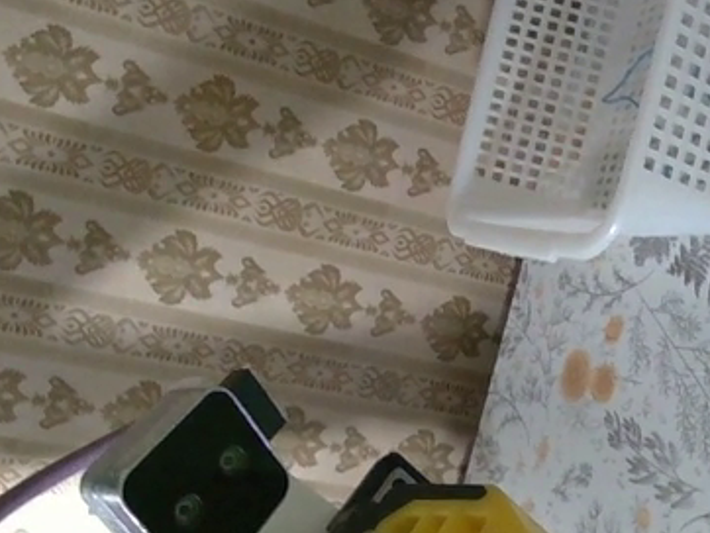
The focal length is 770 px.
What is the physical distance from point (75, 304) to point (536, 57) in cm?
44.4

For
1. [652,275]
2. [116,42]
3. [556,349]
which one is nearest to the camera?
[652,275]

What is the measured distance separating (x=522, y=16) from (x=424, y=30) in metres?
0.155

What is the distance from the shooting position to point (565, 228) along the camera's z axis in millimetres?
503

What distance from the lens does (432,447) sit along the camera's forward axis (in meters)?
0.780

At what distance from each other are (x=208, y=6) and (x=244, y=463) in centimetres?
55.7

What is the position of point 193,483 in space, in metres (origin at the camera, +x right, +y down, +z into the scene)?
(-0.042, 0.058, 0.208)

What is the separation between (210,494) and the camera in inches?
8.32

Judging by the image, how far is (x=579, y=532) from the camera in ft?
1.661

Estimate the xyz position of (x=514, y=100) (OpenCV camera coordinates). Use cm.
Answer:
(12.7, -13.1, 59.7)

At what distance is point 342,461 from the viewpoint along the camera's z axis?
29.86 inches

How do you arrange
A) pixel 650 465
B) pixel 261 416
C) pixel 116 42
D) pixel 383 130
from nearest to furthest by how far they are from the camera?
pixel 261 416, pixel 650 465, pixel 116 42, pixel 383 130

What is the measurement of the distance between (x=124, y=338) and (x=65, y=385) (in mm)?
64

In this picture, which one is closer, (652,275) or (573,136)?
(652,275)

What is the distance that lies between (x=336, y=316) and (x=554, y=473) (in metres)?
0.274

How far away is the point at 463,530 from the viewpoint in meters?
0.189

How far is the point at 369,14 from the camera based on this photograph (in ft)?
2.357

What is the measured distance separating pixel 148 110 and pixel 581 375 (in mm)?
430

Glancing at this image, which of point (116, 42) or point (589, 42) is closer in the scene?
point (589, 42)

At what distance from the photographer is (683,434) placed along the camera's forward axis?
16.74 inches

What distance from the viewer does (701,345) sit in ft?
1.408

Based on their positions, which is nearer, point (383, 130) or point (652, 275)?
point (652, 275)

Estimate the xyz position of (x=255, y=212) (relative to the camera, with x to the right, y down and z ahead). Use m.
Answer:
(-0.088, -0.049, 0.720)
